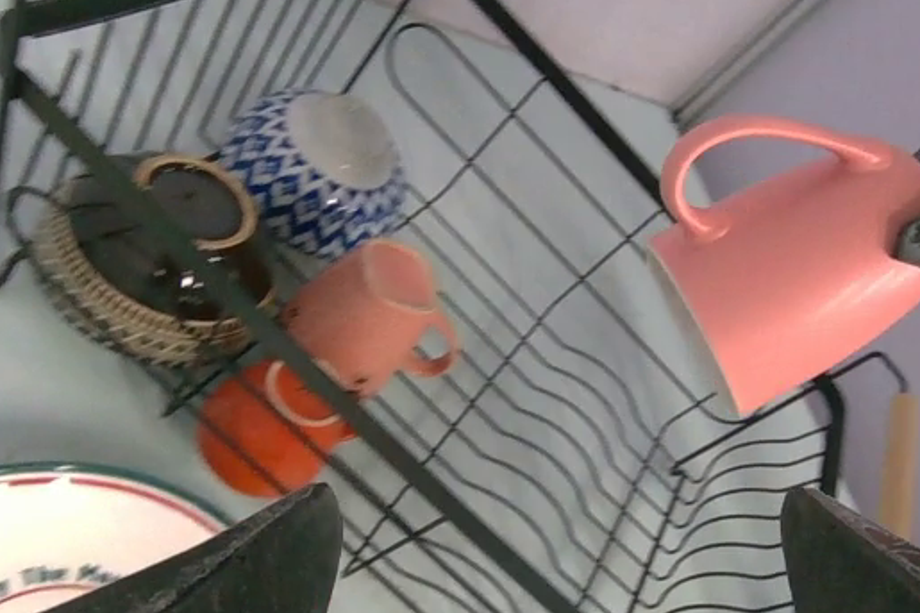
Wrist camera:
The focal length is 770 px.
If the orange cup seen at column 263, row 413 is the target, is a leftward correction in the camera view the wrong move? no
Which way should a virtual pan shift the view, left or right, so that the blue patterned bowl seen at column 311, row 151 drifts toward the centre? left
